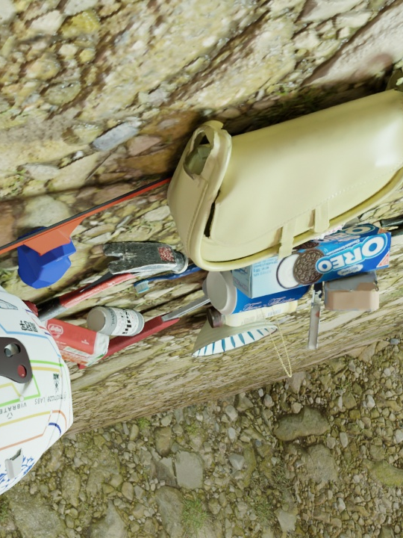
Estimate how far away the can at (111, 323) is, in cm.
107.0
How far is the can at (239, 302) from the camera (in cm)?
101.8
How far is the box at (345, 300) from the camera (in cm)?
102.3
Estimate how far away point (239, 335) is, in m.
1.30
